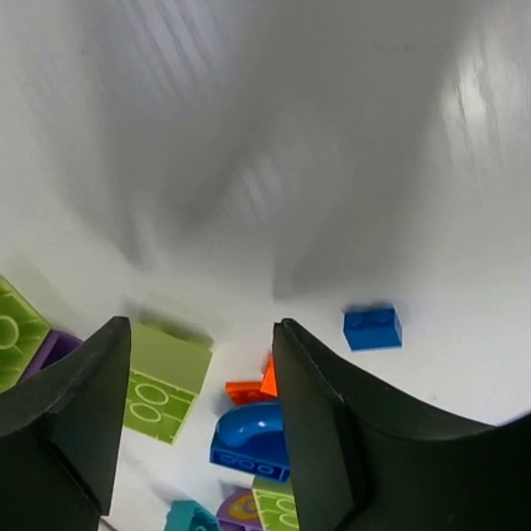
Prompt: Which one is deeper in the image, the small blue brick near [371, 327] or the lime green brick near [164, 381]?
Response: the lime green brick

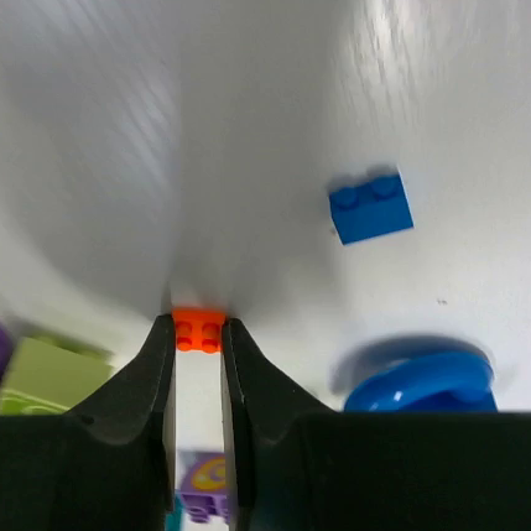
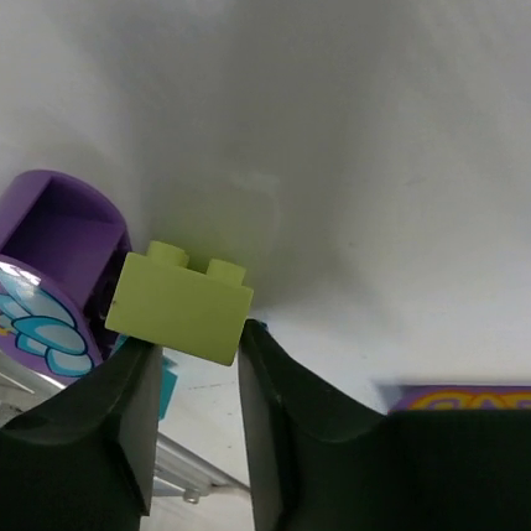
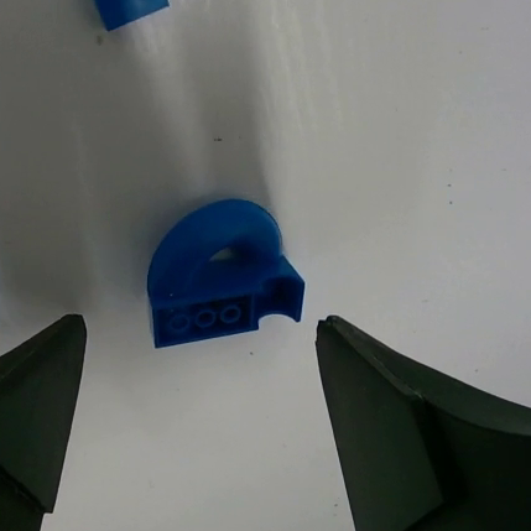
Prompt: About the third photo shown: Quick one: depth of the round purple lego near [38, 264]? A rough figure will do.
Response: around 0.12 meters

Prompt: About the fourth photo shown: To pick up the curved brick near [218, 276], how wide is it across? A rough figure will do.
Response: around 0.04 meters

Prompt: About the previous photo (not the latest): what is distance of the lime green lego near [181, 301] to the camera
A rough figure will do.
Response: around 0.12 meters

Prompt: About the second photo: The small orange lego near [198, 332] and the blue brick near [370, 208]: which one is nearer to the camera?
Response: the blue brick

